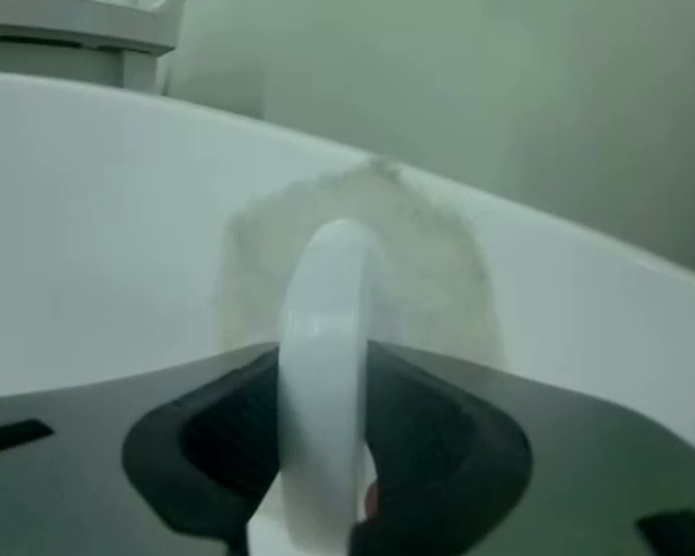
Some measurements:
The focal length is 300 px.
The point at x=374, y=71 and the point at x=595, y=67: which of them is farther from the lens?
the point at x=374, y=71

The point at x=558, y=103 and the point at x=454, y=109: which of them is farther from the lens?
the point at x=454, y=109

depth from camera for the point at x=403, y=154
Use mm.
~332 mm

